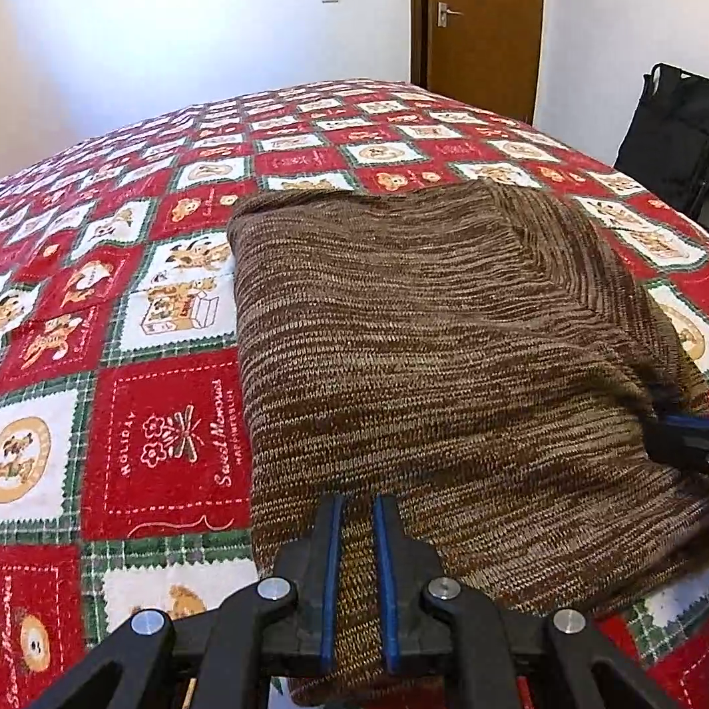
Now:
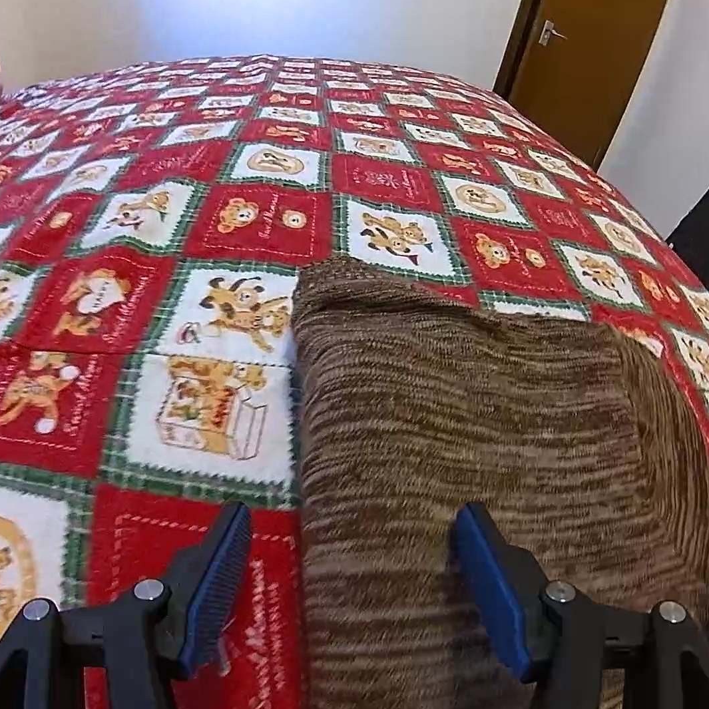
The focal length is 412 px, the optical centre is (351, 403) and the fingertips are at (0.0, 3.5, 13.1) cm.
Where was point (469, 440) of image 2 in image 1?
[353, 251]
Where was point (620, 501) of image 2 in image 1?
[507, 274]
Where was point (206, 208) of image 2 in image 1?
[161, 211]
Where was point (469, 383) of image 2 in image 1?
[353, 227]
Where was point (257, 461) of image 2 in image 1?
[214, 326]
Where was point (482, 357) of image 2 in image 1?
[365, 214]
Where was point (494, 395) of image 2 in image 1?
[376, 231]
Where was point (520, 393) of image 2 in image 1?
[400, 230]
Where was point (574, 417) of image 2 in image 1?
[451, 235]
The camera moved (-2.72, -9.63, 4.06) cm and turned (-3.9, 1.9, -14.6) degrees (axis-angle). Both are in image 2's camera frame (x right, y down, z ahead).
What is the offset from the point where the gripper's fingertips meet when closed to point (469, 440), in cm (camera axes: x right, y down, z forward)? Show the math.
In image 1: (353, 251)
Lens distortion: small
With the camera's turn undone = (353, 251) rotated by (3.9, -1.9, 14.6) degrees = (382, 223)
Disparity in y = 223 − 440 = -217 px
Pixels from centre = 223 − 403 = -180 px
Depth = (focal length × move down − pixels from centre × move ahead) ÷ disparity = (412 × (-9.63) − (-180) × 4.06) ÷ (-217) = (-3967.56 − (-730.8)) ÷ (-217) = -3236.76 ÷ (-217) = 14.9 cm
Right of the camera = (x − centre x) × depth ÷ focal length = (469 − 351) × 14.9 ÷ 412 = 4.3 cm
Down from the camera = (y − centre y) × depth ÷ focal length = (440 − 403) × 14.9 ÷ 412 = 1.3 cm
From the fingertips = (right, down, depth) − fingertips = (4.3, 1.3, 14.9) − (0.0, 3.5, 13.1) = (4.3, -2.2, 1.8) cm
Would the fingertips close on that exact spot? no
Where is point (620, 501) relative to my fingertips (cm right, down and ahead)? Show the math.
In image 1: (507, 274)
Lens distortion: too large to triangulate
Estimated depth ≈ 14.1 cm
Right of the camera ≈ 11.2 cm
Down from the camera ≈ 4.1 cm
From the fingertips = (right, down, depth) − fingertips = (11.2, 4.1, 14.1) − (0.0, 3.5, 13.1) = (11.2, 0.6, 1.0) cm
Would the fingertips close on that exact spot? no
